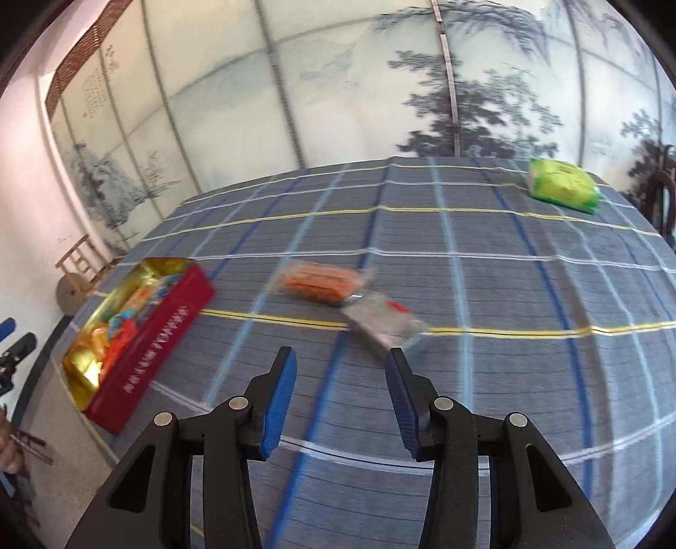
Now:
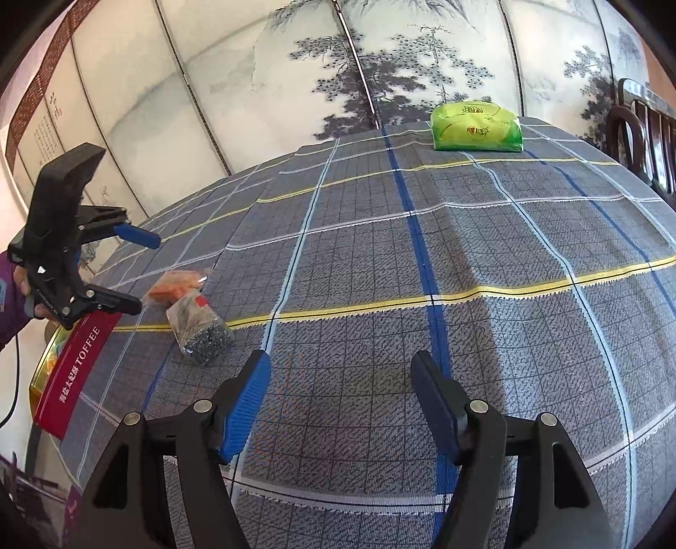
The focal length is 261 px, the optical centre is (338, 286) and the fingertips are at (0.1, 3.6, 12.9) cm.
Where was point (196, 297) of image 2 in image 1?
[386, 301]
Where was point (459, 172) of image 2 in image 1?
[559, 228]
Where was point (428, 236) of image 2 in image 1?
[554, 281]
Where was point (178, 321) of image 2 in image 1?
[376, 324]
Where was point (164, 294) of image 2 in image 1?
[313, 287]
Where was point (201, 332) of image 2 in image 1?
[415, 338]
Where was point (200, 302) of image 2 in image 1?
[397, 308]
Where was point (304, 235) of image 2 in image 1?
[456, 257]
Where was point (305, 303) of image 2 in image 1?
[485, 321]
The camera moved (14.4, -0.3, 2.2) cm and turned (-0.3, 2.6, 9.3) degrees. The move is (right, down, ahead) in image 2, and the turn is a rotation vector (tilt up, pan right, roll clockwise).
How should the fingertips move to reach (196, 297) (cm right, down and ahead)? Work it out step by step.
Match in image 1: (386, 301)
Lens distortion: too large to triangulate
Depth by eye ~ 18.4 cm
Right of the camera ~ -11.3 cm
Down from the camera ~ 0.8 cm
From the fingertips = (right, down, depth) - fingertips = (-11.3, 0.8, 18.4) - (0.1, 3.6, 12.9) = (-11.4, -2.8, 5.5) cm
Between the fingers? no
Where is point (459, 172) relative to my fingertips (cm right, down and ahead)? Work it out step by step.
Match in image 1: (559, 228)
Lens distortion: too large to triangulate
Depth by eye ~ 25.6 cm
Right of the camera ~ 13.8 cm
Down from the camera ~ -13.1 cm
From the fingertips = (right, down, depth) - fingertips = (13.8, -13.1, 25.6) - (0.1, 3.6, 12.9) = (13.7, -16.7, 12.7) cm
Between the fingers? no
